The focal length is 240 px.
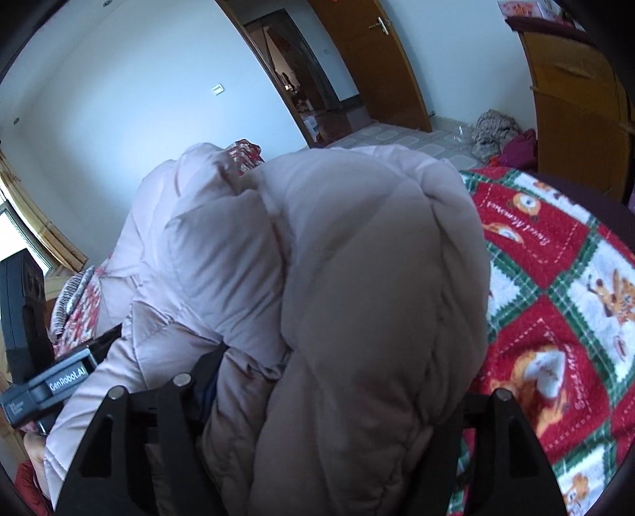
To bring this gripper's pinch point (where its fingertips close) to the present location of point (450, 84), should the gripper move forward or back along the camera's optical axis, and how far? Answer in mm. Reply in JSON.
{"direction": "forward", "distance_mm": 901}

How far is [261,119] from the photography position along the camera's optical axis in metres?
1.820

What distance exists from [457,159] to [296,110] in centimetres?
145.9

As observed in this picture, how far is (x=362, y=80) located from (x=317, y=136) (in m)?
0.768

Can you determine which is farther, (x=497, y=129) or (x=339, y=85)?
(x=339, y=85)

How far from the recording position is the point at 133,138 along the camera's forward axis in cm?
151.5

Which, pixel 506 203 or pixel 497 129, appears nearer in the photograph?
pixel 506 203

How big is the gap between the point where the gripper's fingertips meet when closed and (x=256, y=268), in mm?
63

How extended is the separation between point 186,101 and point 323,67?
2.417 metres

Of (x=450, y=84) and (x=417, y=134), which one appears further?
(x=417, y=134)

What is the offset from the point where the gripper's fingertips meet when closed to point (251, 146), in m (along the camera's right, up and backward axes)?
(-0.286, 0.628, -0.917)

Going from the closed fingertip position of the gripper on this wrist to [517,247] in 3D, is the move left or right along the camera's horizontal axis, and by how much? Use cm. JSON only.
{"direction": "right", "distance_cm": 15.5}

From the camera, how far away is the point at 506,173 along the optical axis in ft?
0.581

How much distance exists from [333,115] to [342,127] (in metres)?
0.864

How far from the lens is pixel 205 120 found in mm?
1678

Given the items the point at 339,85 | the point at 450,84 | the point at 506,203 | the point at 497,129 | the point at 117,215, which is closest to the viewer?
the point at 506,203

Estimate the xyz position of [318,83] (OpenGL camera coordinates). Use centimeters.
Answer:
(10.8, 279.4, -289.1)

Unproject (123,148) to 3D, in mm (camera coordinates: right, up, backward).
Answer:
(-1716, 1106, -1524)

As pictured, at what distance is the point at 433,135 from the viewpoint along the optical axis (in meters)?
1.414

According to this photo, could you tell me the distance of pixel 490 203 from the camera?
0.165 metres

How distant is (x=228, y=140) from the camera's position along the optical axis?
184.5 centimetres

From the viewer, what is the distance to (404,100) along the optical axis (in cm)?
148.5

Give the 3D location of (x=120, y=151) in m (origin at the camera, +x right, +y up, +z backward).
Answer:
(-1.755, 1.083, -1.526)

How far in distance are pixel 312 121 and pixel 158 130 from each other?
1522 mm

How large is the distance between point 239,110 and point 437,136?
1610mm

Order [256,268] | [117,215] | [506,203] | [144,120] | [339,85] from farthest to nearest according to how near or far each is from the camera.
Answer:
[339,85] > [117,215] > [144,120] > [506,203] > [256,268]

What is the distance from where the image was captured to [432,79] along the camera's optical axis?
112.7cm
